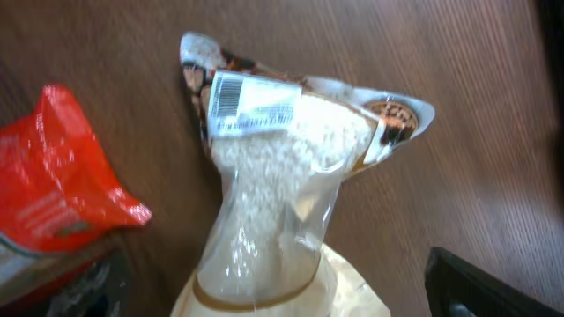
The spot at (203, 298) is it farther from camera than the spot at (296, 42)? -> Nope
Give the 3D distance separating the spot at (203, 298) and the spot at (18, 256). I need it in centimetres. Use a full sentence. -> The spot at (203, 298) and the spot at (18, 256) sit about 12.4 cm from each other.
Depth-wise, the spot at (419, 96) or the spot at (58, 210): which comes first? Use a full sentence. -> For the spot at (419, 96) versus the spot at (58, 210), closer to the camera is the spot at (58, 210).
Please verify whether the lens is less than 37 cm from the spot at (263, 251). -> Yep
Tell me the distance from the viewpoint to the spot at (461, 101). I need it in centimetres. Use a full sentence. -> The camera sees the spot at (461, 101) at a depth of 19.7 cm.
